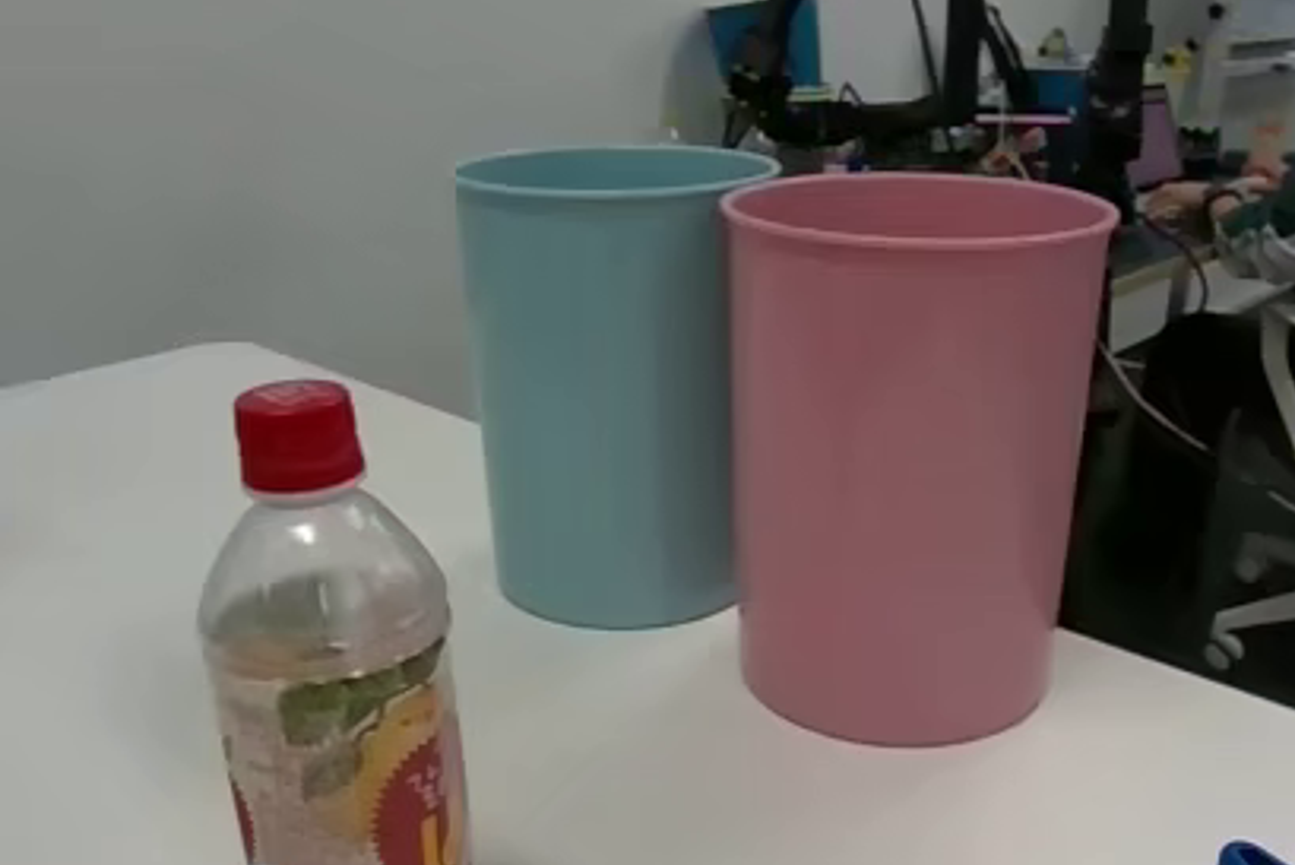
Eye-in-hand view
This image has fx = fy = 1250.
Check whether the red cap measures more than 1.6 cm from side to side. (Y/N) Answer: Y
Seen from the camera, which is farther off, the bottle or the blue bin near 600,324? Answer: the blue bin
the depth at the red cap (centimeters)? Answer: 31.6 cm
